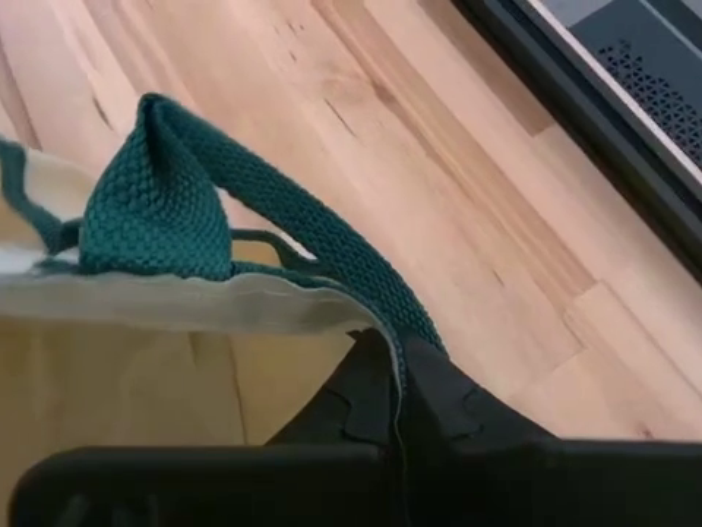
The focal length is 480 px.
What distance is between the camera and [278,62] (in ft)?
0.875

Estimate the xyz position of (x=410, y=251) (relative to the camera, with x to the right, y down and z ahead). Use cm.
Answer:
(2.9, -0.6, 23.3)

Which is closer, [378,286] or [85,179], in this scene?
[378,286]

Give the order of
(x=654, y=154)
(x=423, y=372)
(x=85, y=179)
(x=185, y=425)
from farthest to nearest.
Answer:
(x=85, y=179) → (x=654, y=154) → (x=185, y=425) → (x=423, y=372)

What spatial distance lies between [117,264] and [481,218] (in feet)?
0.567

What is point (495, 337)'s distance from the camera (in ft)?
0.721

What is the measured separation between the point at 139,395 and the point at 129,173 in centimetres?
12.4

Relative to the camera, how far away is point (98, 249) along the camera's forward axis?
11.5cm

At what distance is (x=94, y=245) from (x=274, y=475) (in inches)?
3.92

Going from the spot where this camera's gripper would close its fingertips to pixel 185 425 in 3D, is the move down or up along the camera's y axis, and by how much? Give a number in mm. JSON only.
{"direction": "down", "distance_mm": 51}

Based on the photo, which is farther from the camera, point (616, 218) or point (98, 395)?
point (616, 218)

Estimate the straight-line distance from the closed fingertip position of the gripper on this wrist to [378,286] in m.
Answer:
0.016

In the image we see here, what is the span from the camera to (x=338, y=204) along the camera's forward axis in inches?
9.51

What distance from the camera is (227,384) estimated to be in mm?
207

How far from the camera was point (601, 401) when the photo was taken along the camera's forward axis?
0.691 ft

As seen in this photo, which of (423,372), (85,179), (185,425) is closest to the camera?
(423,372)

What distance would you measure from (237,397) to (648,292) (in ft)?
0.638

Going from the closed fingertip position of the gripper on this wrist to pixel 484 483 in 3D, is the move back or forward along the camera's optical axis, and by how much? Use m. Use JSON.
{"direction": "back", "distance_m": 0.059}

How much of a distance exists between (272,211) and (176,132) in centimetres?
3.4

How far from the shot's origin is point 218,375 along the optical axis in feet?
0.684

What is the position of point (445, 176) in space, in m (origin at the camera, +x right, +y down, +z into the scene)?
(0.048, -0.044, 0.243)

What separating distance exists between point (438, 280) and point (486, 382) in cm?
5.1

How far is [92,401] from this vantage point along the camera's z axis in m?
0.207

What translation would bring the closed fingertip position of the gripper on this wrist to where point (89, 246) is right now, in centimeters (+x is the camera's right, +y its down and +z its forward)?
(-7.2, -2.3, 0.5)

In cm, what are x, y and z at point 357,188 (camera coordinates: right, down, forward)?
(0.3, -3.8, 24.3)

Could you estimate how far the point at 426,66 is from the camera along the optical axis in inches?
10.33
